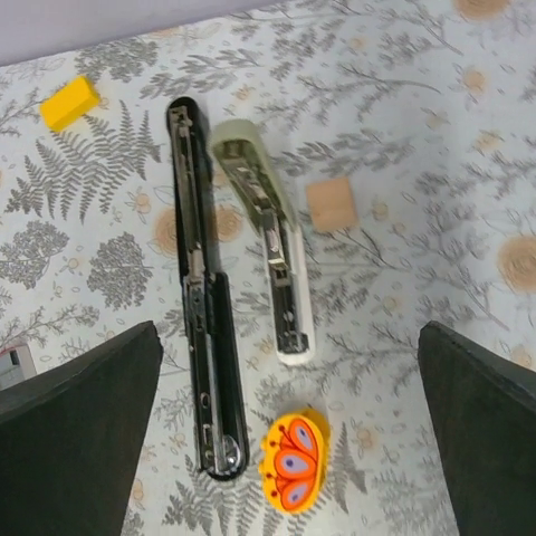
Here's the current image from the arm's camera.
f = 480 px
Left or right: where is the wooden block @ <329, 192> relative to the jaws? Tell me briefly. Right, as far as I can tell.
How far ahead of the fingertips, along the approach axis, is the yellow printed toy brick @ <77, 99>? Tell me briefly. About 29.8 cm, forward only.
How far in the gripper's pointing direction does the wooden block @ <329, 192> lie beyond the fingertips? Tell me briefly. Still 17.4 cm.
Looking at the gripper, is the yellow printed toy brick @ <77, 99> off to its left or its right? Tell me briefly. Easy: left.
